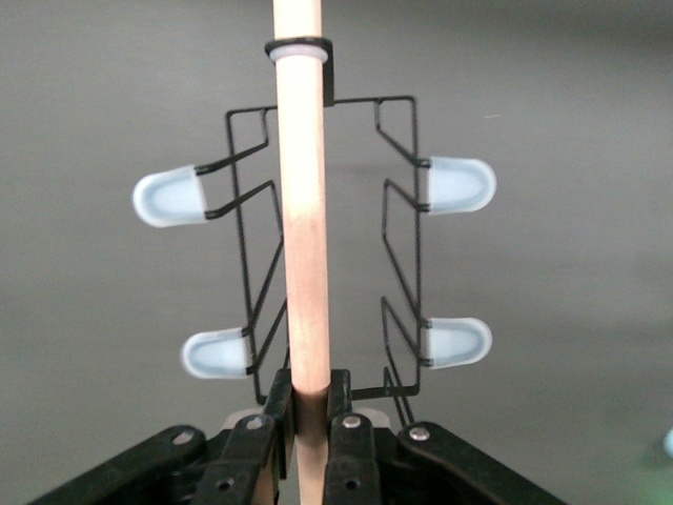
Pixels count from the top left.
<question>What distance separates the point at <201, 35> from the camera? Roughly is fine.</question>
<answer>roughly 474 mm</answer>
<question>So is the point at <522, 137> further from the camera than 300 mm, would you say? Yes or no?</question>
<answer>yes</answer>
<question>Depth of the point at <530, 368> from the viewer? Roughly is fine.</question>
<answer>roughly 604 mm</answer>
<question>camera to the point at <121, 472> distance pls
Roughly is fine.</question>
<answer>roughly 96 mm</answer>
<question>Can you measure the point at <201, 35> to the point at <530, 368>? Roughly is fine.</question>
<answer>roughly 631 mm</answer>
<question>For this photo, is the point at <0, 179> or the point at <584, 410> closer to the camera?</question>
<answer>the point at <0, 179></answer>
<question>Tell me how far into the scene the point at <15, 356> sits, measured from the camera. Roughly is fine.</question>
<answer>roughly 564 mm</answer>
